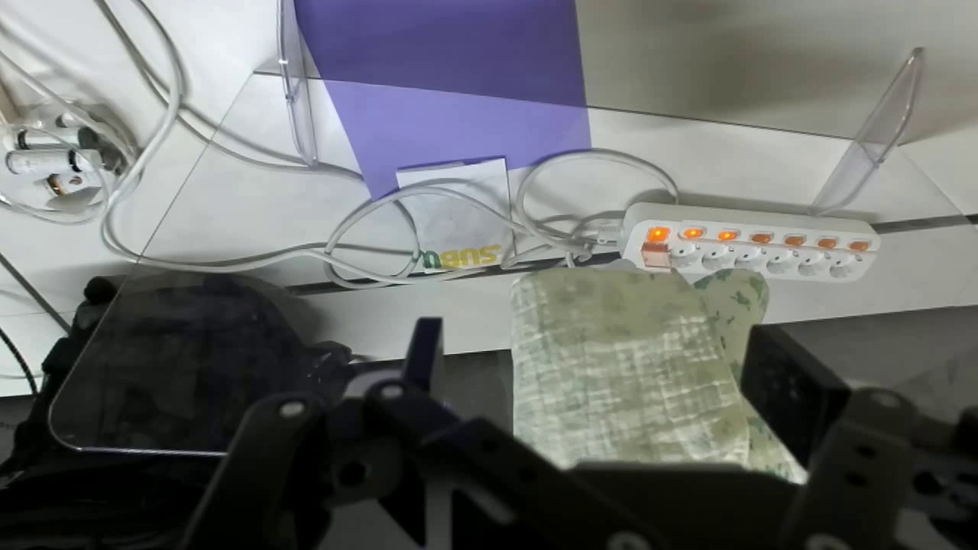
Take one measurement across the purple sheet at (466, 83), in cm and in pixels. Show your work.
Actual size ≈ 25.7 cm
Edge pixels: (332, 99), (581, 70)
Size in the image = √((581 − 332)² + (99 − 70)²) = 251 px
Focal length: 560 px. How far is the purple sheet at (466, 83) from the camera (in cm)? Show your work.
Depth = focal length × actual size ÷ size in the image = 560 × 25.7 ÷ 251 = 57.3 cm
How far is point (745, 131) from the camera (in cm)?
61.5
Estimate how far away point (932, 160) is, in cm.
64.3
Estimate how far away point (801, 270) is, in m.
0.713
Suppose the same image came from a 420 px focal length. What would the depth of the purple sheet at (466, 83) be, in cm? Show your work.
Depth = focal length × actual size ÷ size in the image = 420 × 25.7 ÷ 251 = 43.0 cm
